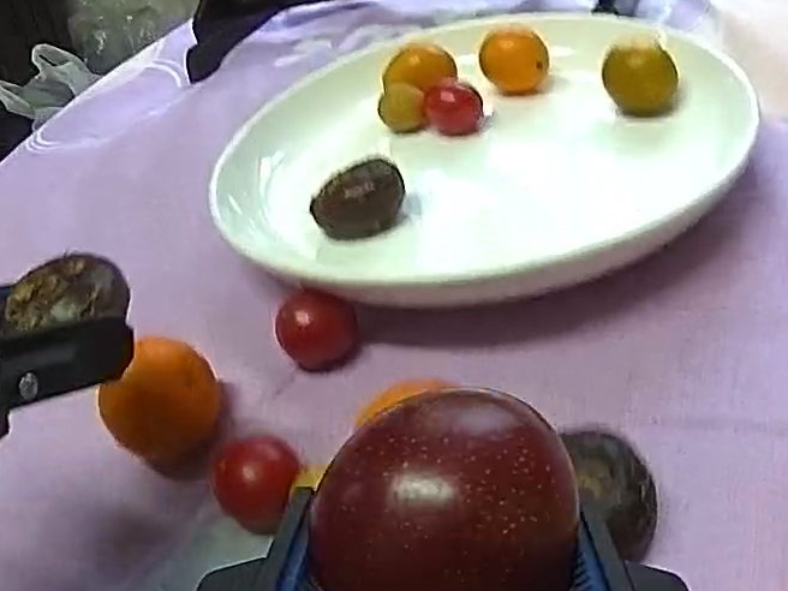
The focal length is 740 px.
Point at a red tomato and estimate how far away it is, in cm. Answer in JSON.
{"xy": [317, 329], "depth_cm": 26.8}
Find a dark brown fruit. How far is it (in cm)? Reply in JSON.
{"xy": [443, 519], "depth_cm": 9.8}
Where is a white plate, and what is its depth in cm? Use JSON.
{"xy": [563, 189], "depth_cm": 32.2}
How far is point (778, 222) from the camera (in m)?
0.28
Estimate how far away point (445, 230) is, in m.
0.32
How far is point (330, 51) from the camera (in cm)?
51.6
